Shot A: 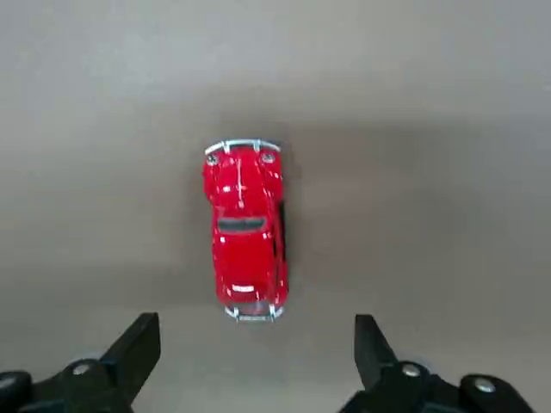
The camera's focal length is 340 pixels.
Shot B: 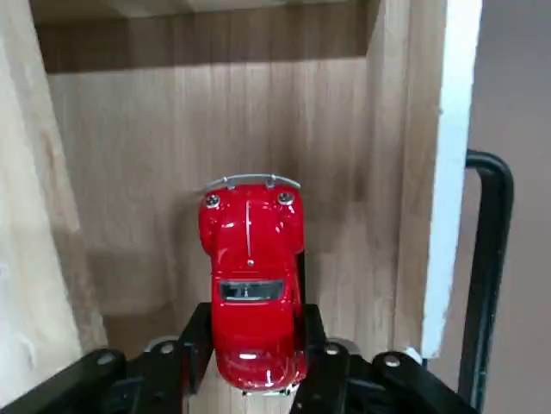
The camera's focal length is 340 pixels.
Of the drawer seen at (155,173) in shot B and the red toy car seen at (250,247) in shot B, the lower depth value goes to the red toy car.
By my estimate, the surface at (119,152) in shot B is 174 millimeters from the camera.
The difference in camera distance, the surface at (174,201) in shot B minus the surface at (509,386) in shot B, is -136 millimeters.
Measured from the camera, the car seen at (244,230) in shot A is 181 millimeters away.
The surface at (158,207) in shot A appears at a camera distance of 212 millimeters.
